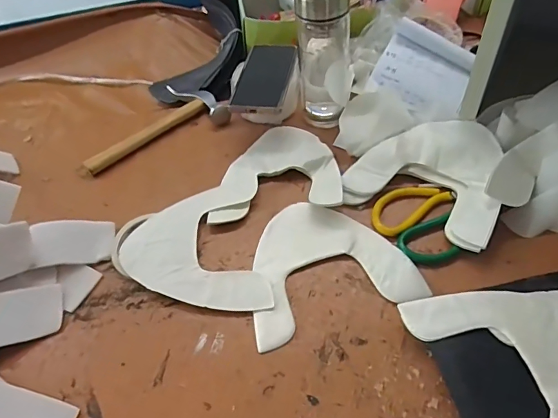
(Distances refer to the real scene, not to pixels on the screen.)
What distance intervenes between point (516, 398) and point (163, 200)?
43.5cm

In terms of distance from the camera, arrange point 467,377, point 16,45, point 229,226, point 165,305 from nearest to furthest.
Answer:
point 467,377, point 165,305, point 229,226, point 16,45

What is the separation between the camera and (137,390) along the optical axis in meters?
0.412

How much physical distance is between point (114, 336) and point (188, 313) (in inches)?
3.10

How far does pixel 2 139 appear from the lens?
713 millimetres

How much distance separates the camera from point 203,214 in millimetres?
532

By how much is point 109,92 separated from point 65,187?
25.7 centimetres

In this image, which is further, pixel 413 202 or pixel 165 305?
pixel 413 202

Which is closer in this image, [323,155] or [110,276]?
[110,276]

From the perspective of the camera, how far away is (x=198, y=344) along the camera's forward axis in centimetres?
43.6

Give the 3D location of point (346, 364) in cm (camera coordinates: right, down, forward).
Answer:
(6.5, 14.9, 41.2)

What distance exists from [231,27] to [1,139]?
0.443 meters

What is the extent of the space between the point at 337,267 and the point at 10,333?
0.352 metres

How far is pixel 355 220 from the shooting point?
0.510 metres

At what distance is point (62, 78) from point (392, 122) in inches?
25.63

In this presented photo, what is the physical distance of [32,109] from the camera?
0.785m

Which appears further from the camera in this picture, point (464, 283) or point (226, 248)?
point (226, 248)

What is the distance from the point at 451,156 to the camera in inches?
20.98

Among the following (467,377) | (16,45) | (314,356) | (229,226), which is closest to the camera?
(467,377)

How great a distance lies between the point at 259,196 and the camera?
0.553 metres

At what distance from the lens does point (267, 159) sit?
0.580 meters

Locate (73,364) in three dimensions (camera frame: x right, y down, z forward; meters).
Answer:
(-0.207, 0.157, 0.433)

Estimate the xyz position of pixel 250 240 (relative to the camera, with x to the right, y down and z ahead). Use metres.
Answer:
(-0.033, 0.038, 0.512)
